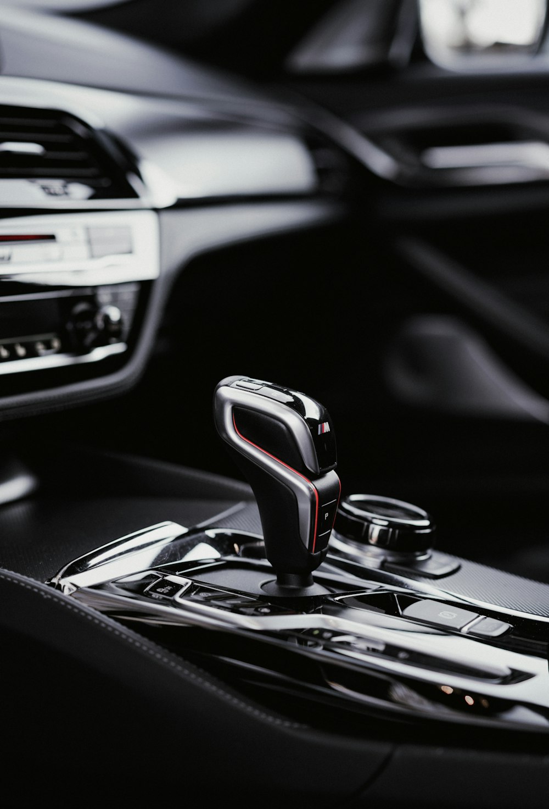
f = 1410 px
- measured depth of the console button near column 439, row 614: 783 millimetres
- the gear shift lever near column 283, row 473–the console button near column 439, row 614 distance: 118 millimetres
- proximity winner pixel column 139, row 237 vs pixel column 73, row 583: Pixel column 73, row 583
